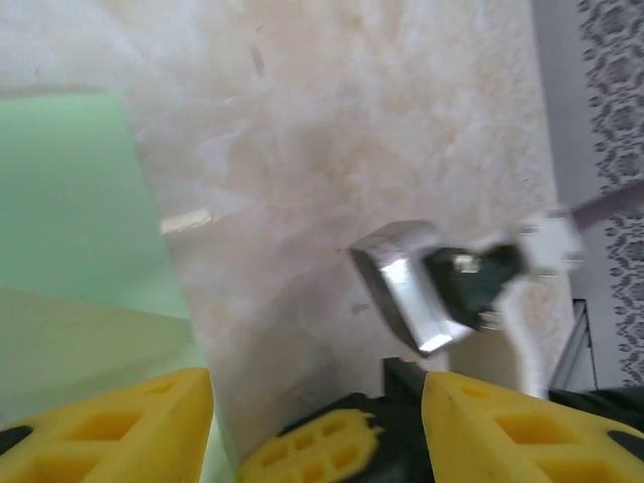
Input: From the paper located at 70,231, how far is the metal bracket located at 409,293? Roughly is fine.
Output: Straight-line distance, the paper located at 70,231 to the metal bracket located at 409,293: 0.10 m.
Input: Is the separation between the spot at 200,392 and the camera under 0.2 m? Write 1 for yes and 0 for no.
Output: 1
Input: What is the depth separation between the paper located at 70,231 and the spot at 310,58, the farther of the two? Roughly is fine.
Output: Along the viewing axis, the spot at 310,58 lies beyond the paper located at 70,231 by 0.07 m.
Input: Which of the spot at 212,462 or the metal bracket located at 409,293 is the shorter distance from the camera?
Output: Comparing the spot at 212,462 with the metal bracket located at 409,293, the nearer to the camera is the metal bracket located at 409,293.
Input: Find the depth of the spot at 516,157. Roughly is fine.
Output: Measured from the camera, the spot at 516,157 is 0.39 m away.
Input: i need the depth for the spot at 507,54
Roughly is fine.
Output: From where the picture was taken, the spot at 507,54 is about 0.39 m away.
Input: Would you say the spot at 202,107 sits under 0.06 m away from the camera? Write 1 for yes and 0 for no.
Output: 0
Input: Give the depth of the spot at 108,50 relative to the camera. Roughly is fine.
Output: The depth of the spot at 108,50 is 0.12 m.
